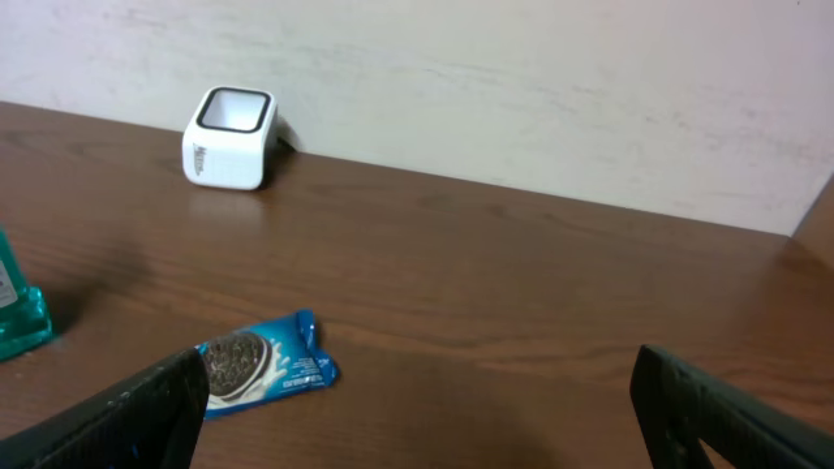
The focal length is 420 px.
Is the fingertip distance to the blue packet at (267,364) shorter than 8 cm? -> no
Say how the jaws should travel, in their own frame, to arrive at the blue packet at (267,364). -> left: 8.9 cm, down: 10.8 cm, forward: 12.7 cm
